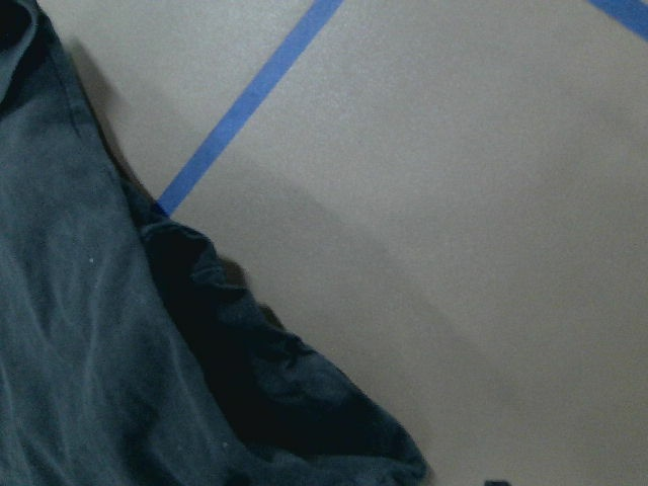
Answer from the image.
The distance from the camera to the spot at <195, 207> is 20.4 centimetres.
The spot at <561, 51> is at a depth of 16.8 centimetres.
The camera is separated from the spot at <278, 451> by 17.1 centimetres.
